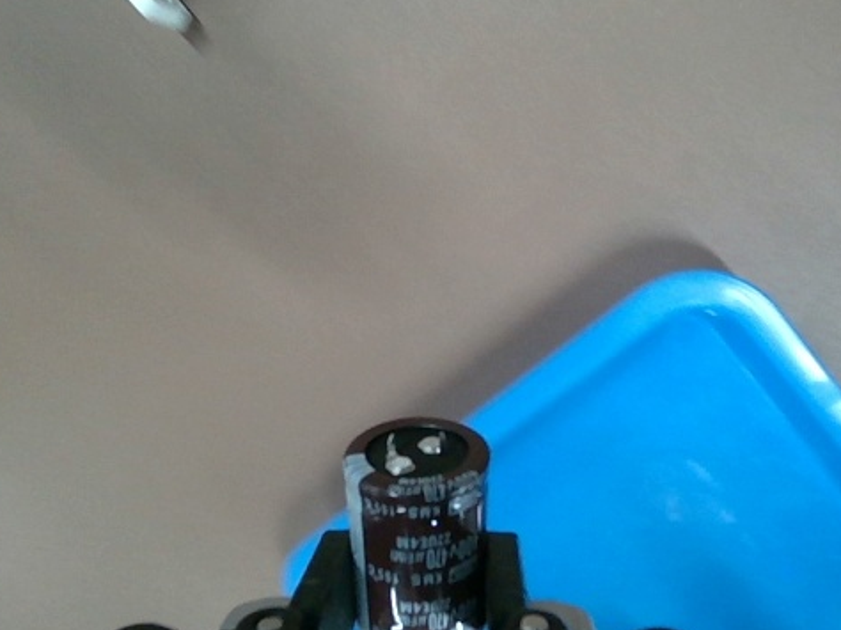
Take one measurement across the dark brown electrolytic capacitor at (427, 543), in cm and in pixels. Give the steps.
Actual size ≈ 2.7 cm
Edge pixels: (352, 543), (483, 543)
Size in pixels = 483 − 352 = 131 px
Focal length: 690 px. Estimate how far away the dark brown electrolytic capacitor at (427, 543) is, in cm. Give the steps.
Distance = focal length × actual size ÷ size in pixels = 690 × 2.7 ÷ 131 = 14.2 cm
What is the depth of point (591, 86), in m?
0.271
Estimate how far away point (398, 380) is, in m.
0.320
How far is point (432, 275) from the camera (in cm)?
30.3
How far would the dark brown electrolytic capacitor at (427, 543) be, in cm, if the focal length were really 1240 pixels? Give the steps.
Distance = focal length × actual size ÷ size in pixels = 1240 × 2.7 ÷ 131 = 25.6 cm
